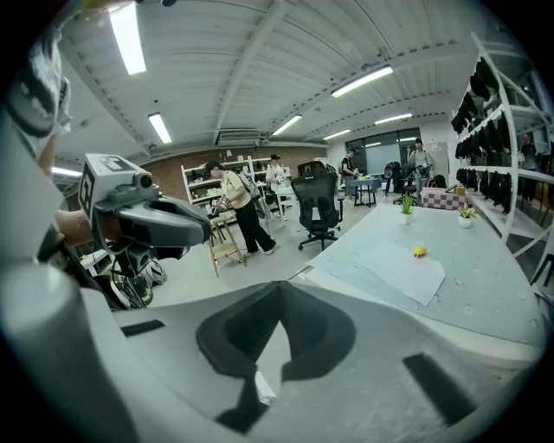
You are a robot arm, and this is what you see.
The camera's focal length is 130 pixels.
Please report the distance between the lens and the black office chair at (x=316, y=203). 1.53 m
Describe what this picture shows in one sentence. A fisheye view from a gripper shows a workshop-like room with a pale table holding small potted plants and a yellow object on a white sheet, an office chair, shelves and several people in the background.
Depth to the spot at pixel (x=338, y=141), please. 5.37 m
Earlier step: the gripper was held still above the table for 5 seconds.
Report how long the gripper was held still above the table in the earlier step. The gripper was held still for 5 seconds.
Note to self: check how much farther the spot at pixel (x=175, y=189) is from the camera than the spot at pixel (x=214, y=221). 2.01 m
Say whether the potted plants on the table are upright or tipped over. The potted plants are upright.
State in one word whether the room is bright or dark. Bright
